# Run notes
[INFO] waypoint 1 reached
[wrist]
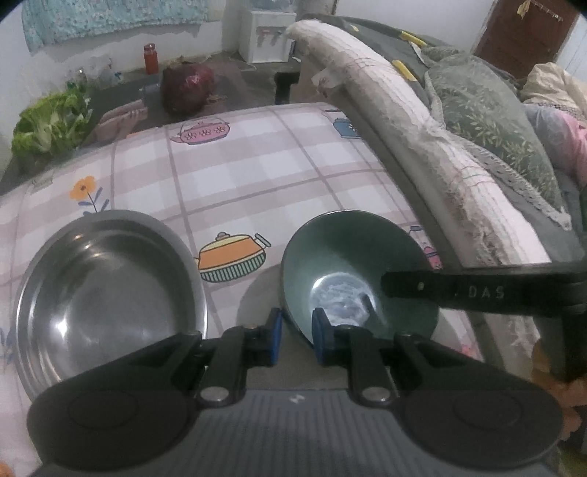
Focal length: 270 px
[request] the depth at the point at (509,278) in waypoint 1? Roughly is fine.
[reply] 10 centimeters
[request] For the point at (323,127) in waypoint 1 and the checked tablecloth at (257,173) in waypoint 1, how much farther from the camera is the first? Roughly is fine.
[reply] 6 centimeters
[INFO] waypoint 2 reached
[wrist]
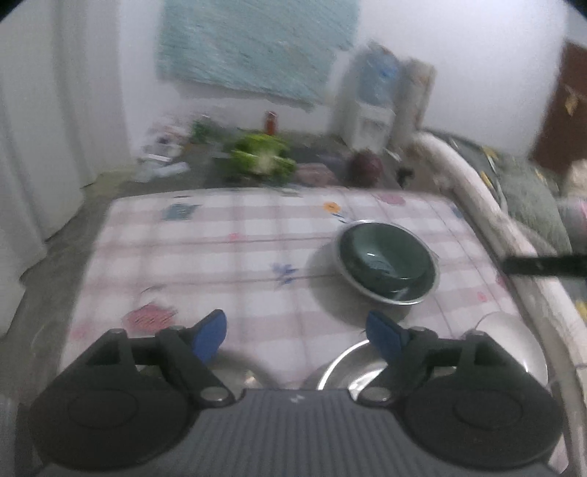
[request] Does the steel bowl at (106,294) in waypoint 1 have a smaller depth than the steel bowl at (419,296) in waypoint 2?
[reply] yes
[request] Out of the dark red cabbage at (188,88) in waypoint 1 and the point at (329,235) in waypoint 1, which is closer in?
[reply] the point at (329,235) in waypoint 1
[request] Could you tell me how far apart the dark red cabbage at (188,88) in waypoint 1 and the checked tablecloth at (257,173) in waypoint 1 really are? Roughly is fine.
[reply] 22 centimeters
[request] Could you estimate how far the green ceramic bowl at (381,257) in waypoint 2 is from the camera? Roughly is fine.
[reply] 43 centimeters
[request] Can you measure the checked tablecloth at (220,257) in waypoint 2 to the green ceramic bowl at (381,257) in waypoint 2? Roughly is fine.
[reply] 25 centimeters
